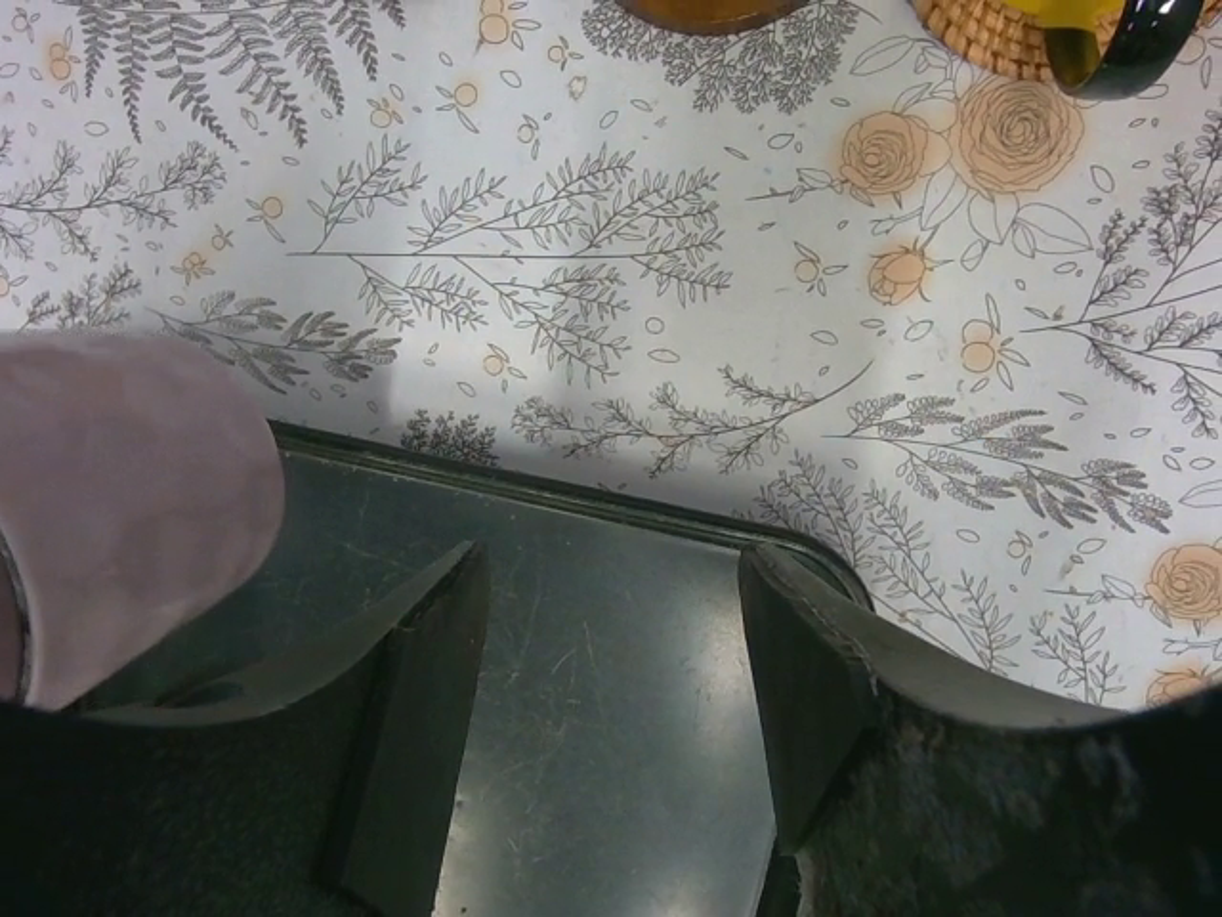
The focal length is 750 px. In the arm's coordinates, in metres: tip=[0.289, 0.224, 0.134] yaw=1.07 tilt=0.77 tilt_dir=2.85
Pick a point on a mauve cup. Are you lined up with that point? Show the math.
Mauve cup: pixel (142, 478)
Going straight down, the gripper lands at: (687, 474)
Gap right in the image ≈ -0.110 m
Gap up in the image ≈ 0.014 m
Image right, in the arm's axes = (cos(yaw), sin(yaw)) = (cos(1.07), sin(1.07)) = (0.480, 0.877)
Image up, in the arm's axes = (-sin(yaw), cos(yaw)) = (-0.877, 0.480)
Move = gap right * image right + gap up * image up = -0.110 * (0.480, 0.877) + 0.014 * (-0.877, 0.480) = (-0.065, -0.090) m
Goal = tip + move = (0.289, 0.224) + (-0.065, -0.090) = (0.224, 0.134) m
Length of the move = sqrt((-0.065)^2 + (-0.090)^2) = 0.111 m
Lined up (within 0.02 m)? 0.111 >= 0.02, so no
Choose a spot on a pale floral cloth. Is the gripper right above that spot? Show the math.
Pale floral cloth: pixel (812, 276)
Going straight down, the gripper lands at: (687, 474)
Gap right in the image ≈ 0.042 m
Gap up in the image ≈ 0.070 m
Image right, in the arm's axes = (cos(yaw), sin(yaw)) = (cos(1.07), sin(1.07)) = (0.480, 0.877)
Image up, in the arm's axes = (-sin(yaw), cos(yaw)) = (-0.877, 0.480)
Move = gap right * image right + gap up * image up = 0.042 * (0.480, 0.877) + 0.070 * (-0.877, 0.480) = (-0.041, 0.070) m
Goal = tip + move = (0.289, 0.224) + (-0.041, 0.070) = (0.248, 0.294) m
Length of the move = sqrt((-0.041)^2 + 0.070^2) = 0.081 m
Lined up (within 0.02 m)? 0.081 >= 0.02, so no
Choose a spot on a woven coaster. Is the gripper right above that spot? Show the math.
Woven coaster: pixel (986, 33)
Going straight down, the gripper lands at: (687, 474)
Gap right in the image ≈ 0.091 m
Gap up in the image ≈ 0.141 m
Image right, in the arm's axes = (cos(yaw), sin(yaw)) = (cos(1.07), sin(1.07)) = (0.480, 0.877)
Image up, in the arm's axes = (-sin(yaw), cos(yaw)) = (-0.877, 0.480)
Move = gap right * image right + gap up * image up = 0.091 * (0.480, 0.877) + 0.141 * (-0.877, 0.480) = (-0.080, 0.147) m
Goal = tip + move = (0.289, 0.224) + (-0.080, 0.147) = (0.209, 0.371) m
Length of the move = sqrt((-0.080)^2 + 0.147^2) = 0.167 m
Lined up (within 0.02 m)? 0.167 >= 0.02, so no
